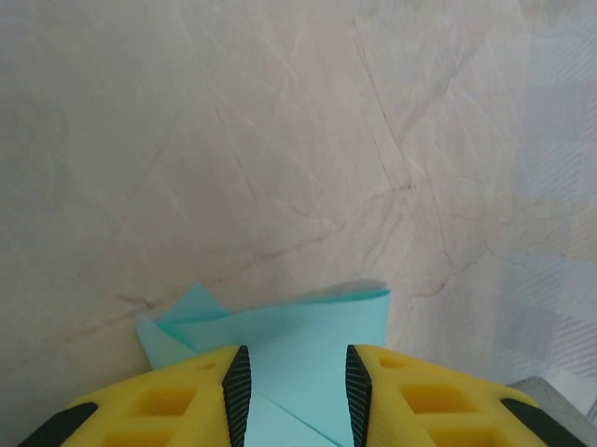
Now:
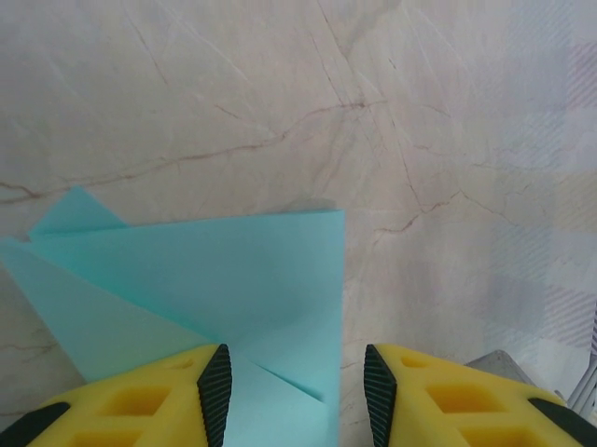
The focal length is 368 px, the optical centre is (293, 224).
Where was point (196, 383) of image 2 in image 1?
on the gripper
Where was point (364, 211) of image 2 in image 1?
[404, 281]
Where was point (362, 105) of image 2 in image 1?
[409, 186]
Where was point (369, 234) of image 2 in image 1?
[407, 300]
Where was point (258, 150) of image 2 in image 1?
[322, 241]
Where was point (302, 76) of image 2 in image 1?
[362, 170]
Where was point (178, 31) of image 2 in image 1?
[267, 149]
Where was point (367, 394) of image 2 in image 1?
on the gripper
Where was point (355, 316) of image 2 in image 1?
hidden
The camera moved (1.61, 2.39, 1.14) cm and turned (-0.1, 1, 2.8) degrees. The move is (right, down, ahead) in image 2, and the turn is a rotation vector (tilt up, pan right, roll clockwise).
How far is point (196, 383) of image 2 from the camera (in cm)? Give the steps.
Same point in image 1: it moves with the camera, so can't triangulate
Depth ≈ 6.9 cm
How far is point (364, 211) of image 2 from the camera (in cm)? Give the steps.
Same point in image 1: (404, 281)
Lens distortion: small
Without the rotation = (404, 281) rotated by (0.1, -1, -2.8) degrees = (400, 275)
Shift in y = 275 - 211 = 64 px
Pixels from centre = 275 - 224 = 51 px
Depth = (focal length · move down - pixels from centre · move ahead) / shift = (368 · 2.39 - 51 · 1.14) / 64 = (879.52 - 58.14) / 64 = 821.38 / 64 = 12.8 cm
